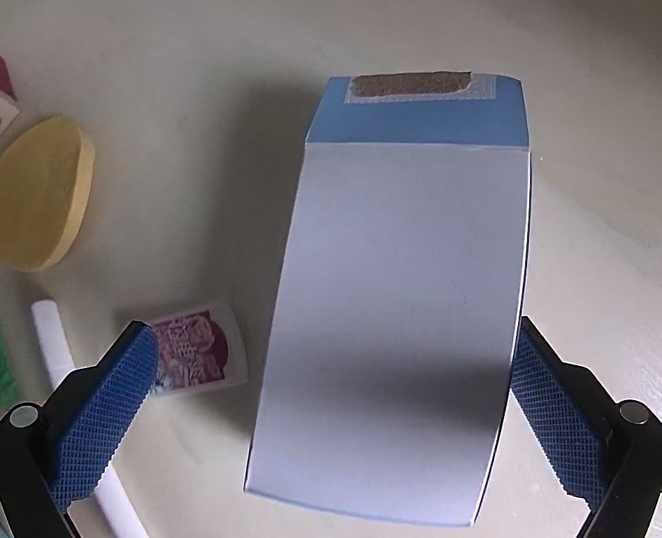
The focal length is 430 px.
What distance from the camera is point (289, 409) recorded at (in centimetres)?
10.0

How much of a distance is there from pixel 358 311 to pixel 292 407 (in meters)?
0.029

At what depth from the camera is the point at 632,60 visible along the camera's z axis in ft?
0.448

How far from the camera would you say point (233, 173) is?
156 millimetres

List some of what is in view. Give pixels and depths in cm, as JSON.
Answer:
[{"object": "pale blue carton", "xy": [392, 310], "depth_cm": 9.8}, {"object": "yellow sponge", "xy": [37, 195], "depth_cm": 16.0}]

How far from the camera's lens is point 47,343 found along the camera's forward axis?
0.499 ft

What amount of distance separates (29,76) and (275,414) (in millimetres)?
238

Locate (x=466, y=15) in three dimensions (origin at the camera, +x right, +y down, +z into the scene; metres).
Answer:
(0.059, -0.106, 0.151)

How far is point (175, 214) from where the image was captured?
157mm

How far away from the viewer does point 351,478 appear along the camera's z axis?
95 millimetres

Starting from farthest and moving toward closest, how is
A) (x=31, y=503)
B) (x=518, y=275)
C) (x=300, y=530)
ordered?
(x=300, y=530) → (x=518, y=275) → (x=31, y=503)

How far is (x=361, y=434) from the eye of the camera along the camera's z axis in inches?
3.78

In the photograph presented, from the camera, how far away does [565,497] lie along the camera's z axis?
0.394ft

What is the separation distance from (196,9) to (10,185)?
0.423ft

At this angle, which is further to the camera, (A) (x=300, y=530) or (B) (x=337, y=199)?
(A) (x=300, y=530)

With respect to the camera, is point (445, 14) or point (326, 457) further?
point (445, 14)

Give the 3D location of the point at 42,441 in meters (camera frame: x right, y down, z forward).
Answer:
(-0.054, 0.035, 0.063)

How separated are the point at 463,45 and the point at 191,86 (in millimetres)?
117
